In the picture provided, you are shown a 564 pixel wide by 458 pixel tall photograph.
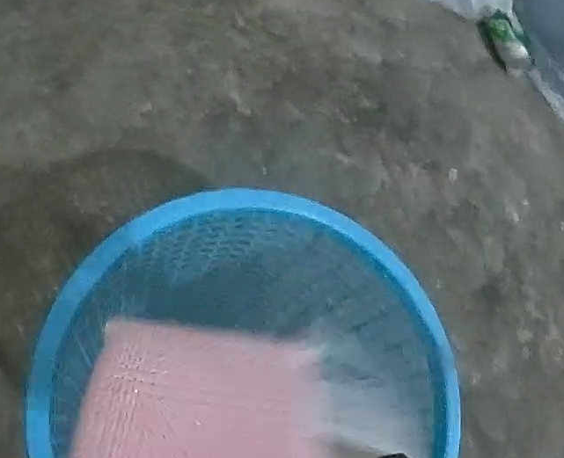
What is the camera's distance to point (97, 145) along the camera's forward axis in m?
0.42

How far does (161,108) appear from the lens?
0.45m

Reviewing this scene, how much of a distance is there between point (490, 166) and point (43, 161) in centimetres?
47.1

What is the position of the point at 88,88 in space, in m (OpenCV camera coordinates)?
(-0.159, -0.125, 0.434)

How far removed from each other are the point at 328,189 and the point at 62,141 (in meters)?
0.23

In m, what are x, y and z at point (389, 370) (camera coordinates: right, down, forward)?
(0.072, 0.091, 0.346)

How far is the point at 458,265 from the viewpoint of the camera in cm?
52.3

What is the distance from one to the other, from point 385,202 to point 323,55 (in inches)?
6.75

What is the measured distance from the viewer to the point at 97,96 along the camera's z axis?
434 millimetres

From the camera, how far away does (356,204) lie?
19.60 inches

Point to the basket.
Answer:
[433, 366]

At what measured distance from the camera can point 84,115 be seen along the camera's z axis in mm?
423

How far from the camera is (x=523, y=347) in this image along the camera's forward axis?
524 mm

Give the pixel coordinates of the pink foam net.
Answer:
(195, 445)

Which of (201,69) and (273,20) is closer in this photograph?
(201,69)

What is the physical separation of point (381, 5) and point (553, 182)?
1.005 feet

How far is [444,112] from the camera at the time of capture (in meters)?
0.60

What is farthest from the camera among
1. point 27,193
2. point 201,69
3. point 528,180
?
point 528,180

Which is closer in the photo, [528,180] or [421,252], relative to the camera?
[421,252]
